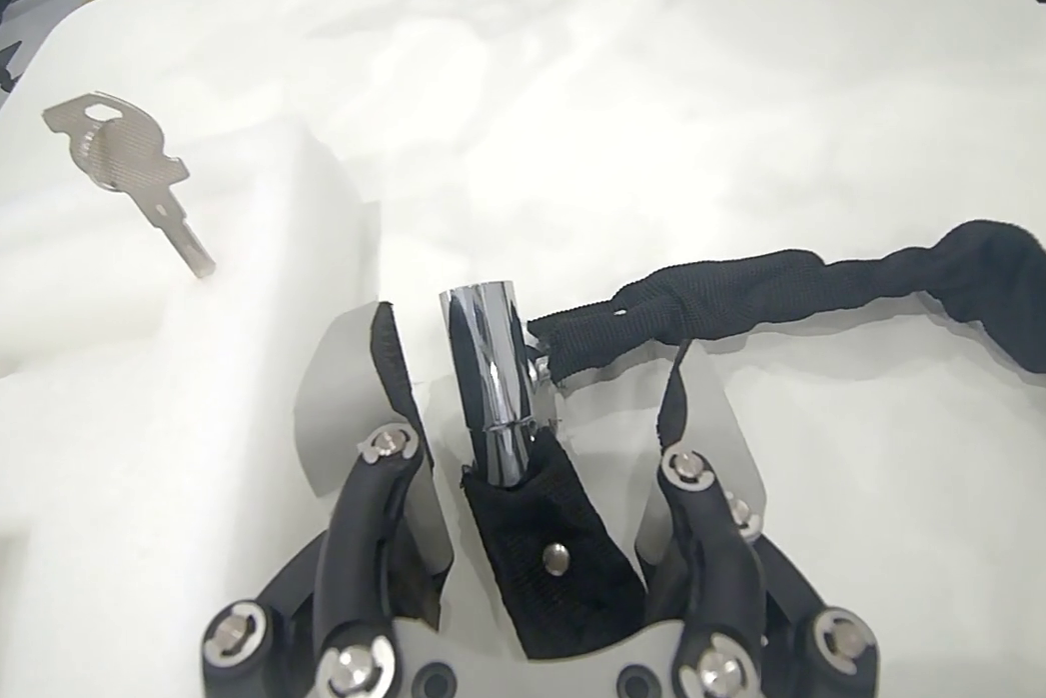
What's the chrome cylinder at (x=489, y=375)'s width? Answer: Roughly 1.7 cm.
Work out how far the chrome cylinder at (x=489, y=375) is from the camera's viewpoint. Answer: Roughly 11.0 cm.
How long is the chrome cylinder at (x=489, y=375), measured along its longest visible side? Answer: Roughly 4.7 cm.
